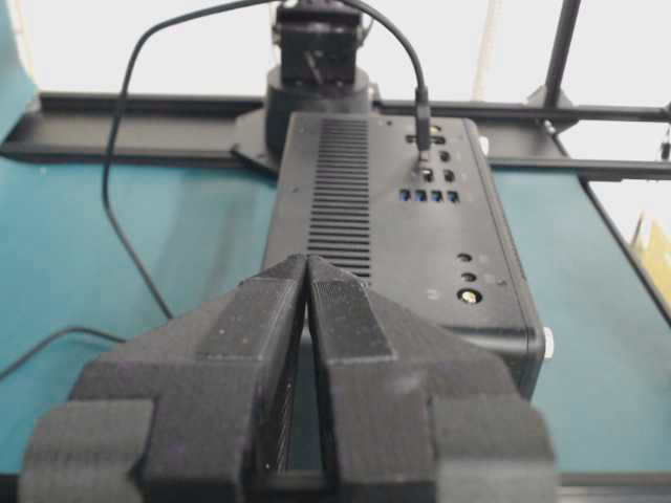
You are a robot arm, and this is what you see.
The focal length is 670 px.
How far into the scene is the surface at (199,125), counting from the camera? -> 891 mm.
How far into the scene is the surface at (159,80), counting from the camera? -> 1364 mm.
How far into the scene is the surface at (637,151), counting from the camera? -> 964 mm.
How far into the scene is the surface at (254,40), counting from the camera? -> 1353 mm.
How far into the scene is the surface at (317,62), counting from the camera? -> 720 mm.
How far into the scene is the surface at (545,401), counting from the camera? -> 496 mm.
